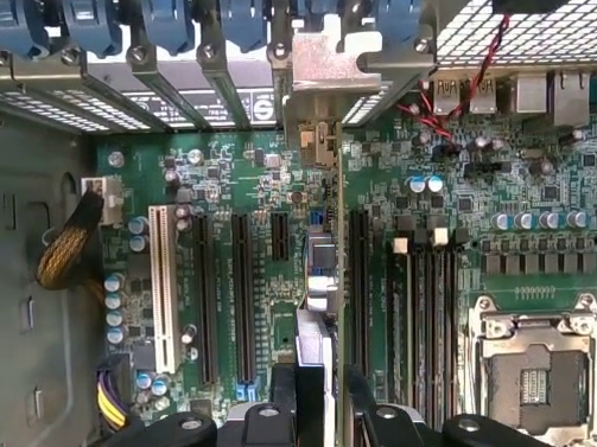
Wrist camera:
Need depth of pixel (137,108) from the camera. Report lengths in m. Just the number.
0.183
Depth comparison between pixel (550,278) and pixel (108,415): which is farther?
pixel (550,278)
In terms of distance to the camera, which is greater: pixel (109,103) or pixel (539,344)?
pixel (539,344)
If I drew a straight line from pixel (550,278) to pixel (564,434), how long would it be (m)? Just the number.
0.086
how far away is pixel (538,417) from the camera in this shot
Report lengths in m. Just the number.
0.254
